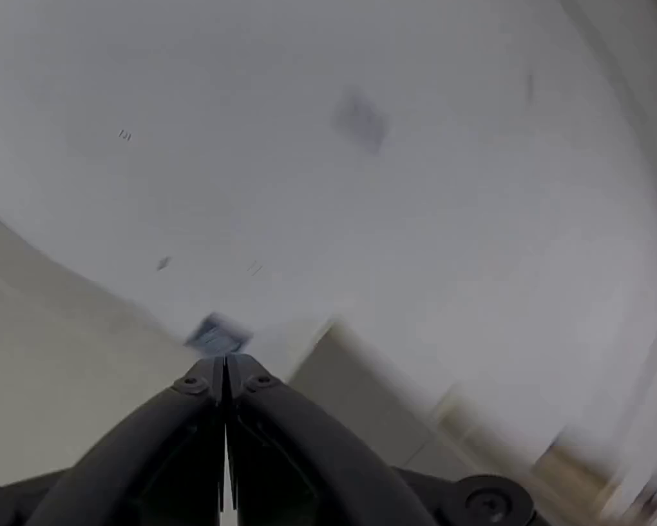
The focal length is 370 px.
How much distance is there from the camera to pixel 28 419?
14.65 inches

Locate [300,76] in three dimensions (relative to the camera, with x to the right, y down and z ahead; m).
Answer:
(-0.075, -0.648, 1.172)

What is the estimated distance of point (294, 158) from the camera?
1.220 metres

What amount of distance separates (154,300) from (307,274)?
0.540 metres

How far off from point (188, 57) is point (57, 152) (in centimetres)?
55.2

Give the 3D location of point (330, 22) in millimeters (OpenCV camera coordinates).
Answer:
(53, -880, 1173)

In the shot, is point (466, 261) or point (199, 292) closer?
point (199, 292)

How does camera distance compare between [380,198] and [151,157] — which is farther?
[380,198]

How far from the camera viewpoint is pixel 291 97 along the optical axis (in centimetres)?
117.5

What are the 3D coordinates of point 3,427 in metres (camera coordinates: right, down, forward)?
(-0.400, 0.248, 0.323)

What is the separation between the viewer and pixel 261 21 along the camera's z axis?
1.076m

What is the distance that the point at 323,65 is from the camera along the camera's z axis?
119.5cm

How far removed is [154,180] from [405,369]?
1271 mm

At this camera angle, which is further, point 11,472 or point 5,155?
point 5,155

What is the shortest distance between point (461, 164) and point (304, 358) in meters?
1.017

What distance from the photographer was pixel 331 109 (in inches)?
48.80

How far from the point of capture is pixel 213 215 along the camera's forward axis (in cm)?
115.1

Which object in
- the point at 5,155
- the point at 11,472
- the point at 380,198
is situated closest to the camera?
the point at 11,472

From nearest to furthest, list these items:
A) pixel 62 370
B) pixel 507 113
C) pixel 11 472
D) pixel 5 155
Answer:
pixel 11 472, pixel 62 370, pixel 5 155, pixel 507 113

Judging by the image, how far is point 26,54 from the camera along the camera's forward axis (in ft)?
2.562

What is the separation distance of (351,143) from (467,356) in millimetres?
1161

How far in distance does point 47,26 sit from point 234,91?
72.7 cm

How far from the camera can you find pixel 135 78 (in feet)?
3.144
